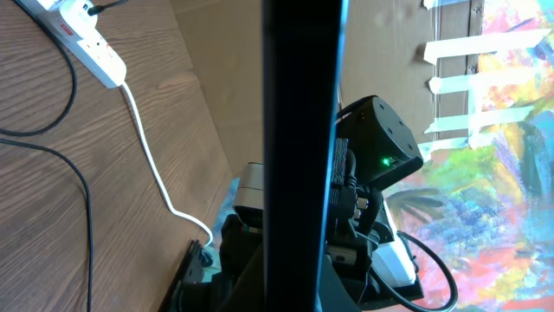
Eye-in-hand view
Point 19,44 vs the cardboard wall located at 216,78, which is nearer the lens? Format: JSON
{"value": "point 19,44"}
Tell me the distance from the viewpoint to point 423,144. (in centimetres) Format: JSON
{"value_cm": 97.9}
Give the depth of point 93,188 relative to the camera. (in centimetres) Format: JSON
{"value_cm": 45.2}
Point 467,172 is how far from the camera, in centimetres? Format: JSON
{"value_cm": 101.5}
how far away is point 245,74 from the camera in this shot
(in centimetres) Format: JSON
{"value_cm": 92.1}
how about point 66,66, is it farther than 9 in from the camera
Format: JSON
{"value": true}
